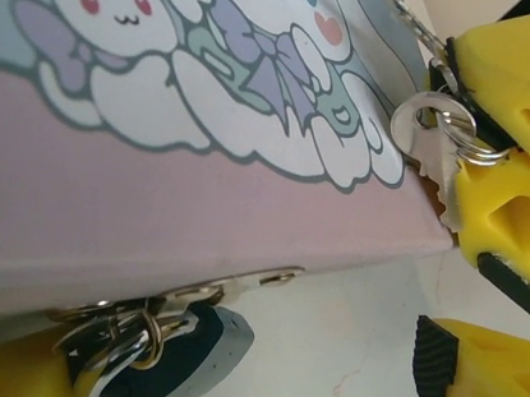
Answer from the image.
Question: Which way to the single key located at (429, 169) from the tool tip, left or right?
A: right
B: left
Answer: A: right

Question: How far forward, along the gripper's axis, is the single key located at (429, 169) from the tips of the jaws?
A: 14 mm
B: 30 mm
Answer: A: 14 mm

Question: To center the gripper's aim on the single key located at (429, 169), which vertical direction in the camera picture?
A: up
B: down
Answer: A: up

